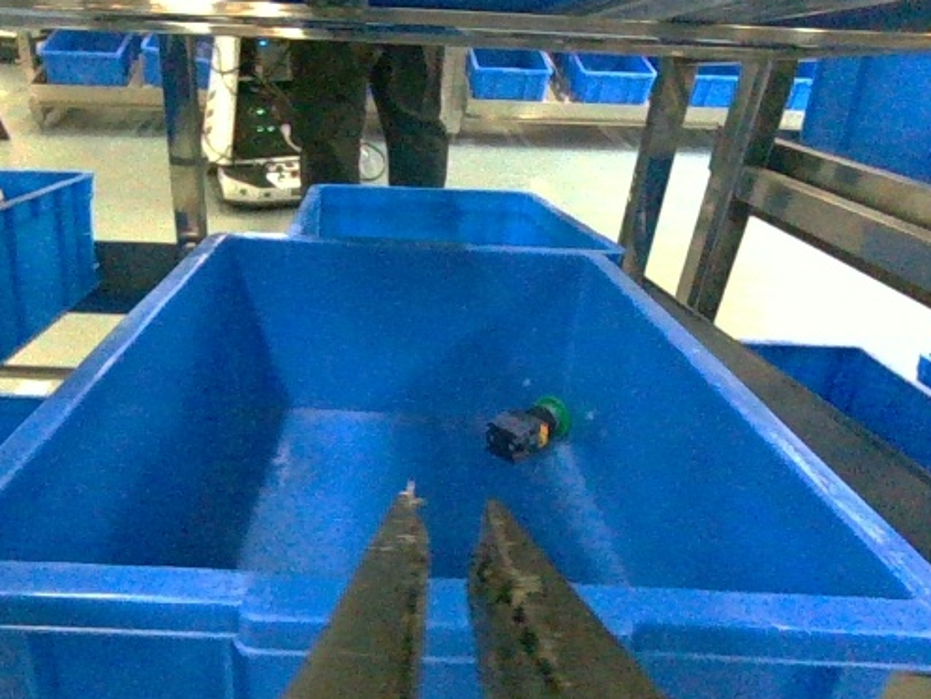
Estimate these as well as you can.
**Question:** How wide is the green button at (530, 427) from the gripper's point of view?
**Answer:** Roughly 0.041 m

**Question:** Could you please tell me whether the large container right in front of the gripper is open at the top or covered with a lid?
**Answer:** Open at the top

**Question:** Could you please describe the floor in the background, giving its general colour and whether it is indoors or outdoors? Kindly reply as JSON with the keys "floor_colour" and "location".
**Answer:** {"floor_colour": "whitish", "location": "indoors"}

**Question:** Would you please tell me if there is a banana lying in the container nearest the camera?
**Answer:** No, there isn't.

